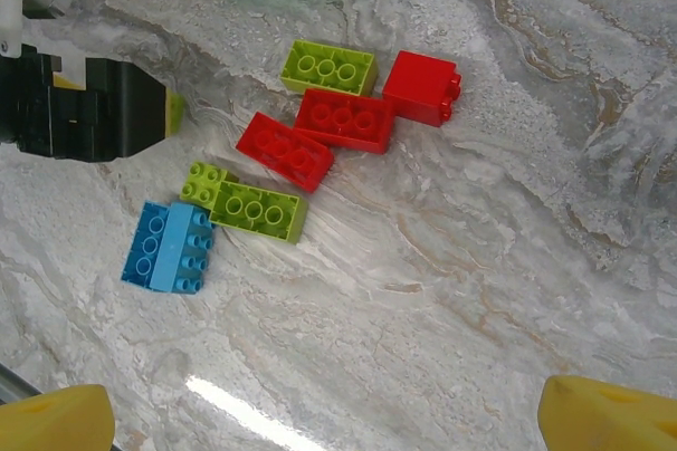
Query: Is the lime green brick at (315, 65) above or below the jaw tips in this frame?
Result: above
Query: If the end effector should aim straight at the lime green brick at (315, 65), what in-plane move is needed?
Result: left by 0.2 in, up by 2.0 in
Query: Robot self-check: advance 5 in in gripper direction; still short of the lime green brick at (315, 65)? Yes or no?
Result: yes
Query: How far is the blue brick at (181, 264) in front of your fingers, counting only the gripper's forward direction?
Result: around 7.9 in
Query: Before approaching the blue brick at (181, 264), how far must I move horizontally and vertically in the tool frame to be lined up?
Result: left by 3.9 in, down by 3.0 in
